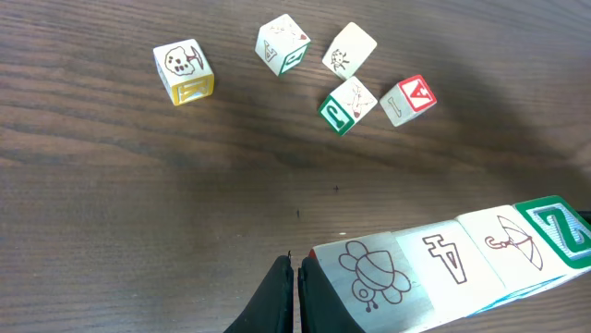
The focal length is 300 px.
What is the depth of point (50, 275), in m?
0.17
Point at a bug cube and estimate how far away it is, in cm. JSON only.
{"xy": [365, 273], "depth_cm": 9.3}
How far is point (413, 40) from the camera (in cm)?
31.6
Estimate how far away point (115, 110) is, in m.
0.21
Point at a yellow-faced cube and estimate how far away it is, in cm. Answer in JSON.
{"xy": [183, 71], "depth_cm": 19.9}
